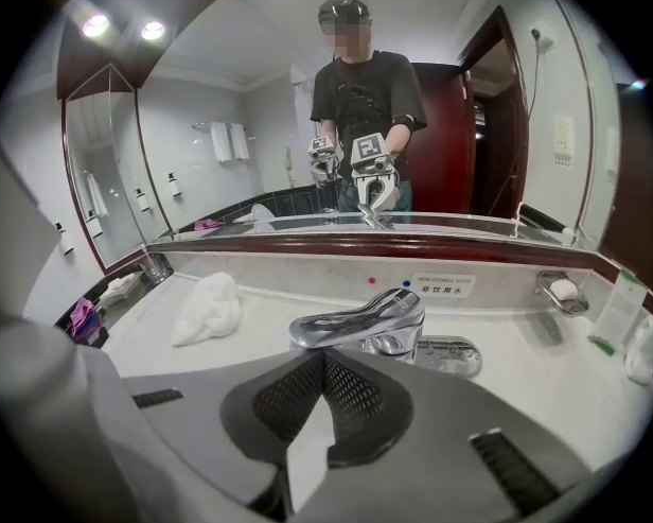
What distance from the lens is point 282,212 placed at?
71.67 inches

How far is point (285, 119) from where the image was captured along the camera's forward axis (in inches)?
48.56

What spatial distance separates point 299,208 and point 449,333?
1799 millimetres

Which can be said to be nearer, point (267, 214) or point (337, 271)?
point (337, 271)

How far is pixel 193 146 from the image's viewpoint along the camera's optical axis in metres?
0.855

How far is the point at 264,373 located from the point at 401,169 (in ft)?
2.819

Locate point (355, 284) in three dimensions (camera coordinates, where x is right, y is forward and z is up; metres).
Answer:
(0.047, 0.255, -0.038)

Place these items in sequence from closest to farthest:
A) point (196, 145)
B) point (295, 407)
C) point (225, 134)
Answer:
1. point (295, 407)
2. point (196, 145)
3. point (225, 134)

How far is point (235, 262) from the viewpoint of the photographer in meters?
0.322

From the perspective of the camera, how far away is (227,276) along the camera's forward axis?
0.309m

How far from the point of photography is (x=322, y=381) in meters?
0.096

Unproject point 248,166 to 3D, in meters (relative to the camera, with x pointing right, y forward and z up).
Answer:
(-0.794, 1.395, 0.979)

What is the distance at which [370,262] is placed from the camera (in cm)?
22.5

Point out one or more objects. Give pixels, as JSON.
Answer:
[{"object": "faucet", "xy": [371, 321]}]

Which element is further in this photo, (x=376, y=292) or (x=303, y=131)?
(x=303, y=131)

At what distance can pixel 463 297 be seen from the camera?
0.668 feet

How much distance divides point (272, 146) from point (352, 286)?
176.5 centimetres

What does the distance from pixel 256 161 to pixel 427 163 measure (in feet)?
5.429
